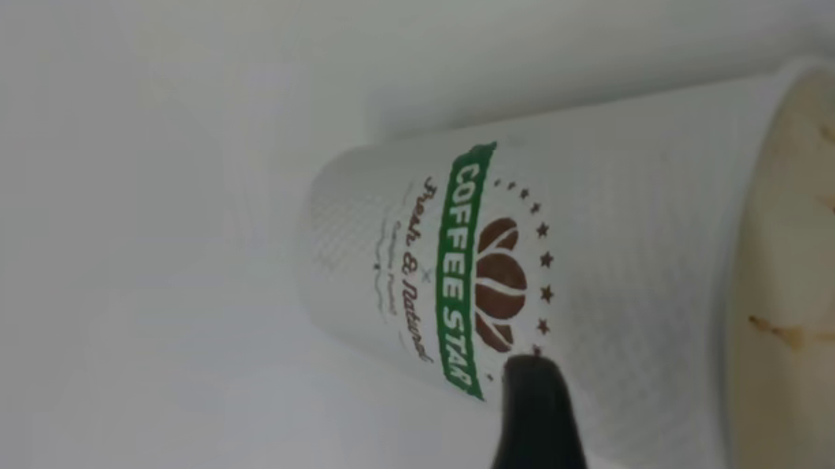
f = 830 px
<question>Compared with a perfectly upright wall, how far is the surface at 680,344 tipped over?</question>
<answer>82°</answer>
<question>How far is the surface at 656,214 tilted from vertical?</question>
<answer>61°</answer>
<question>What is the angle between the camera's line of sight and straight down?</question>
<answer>37°</answer>
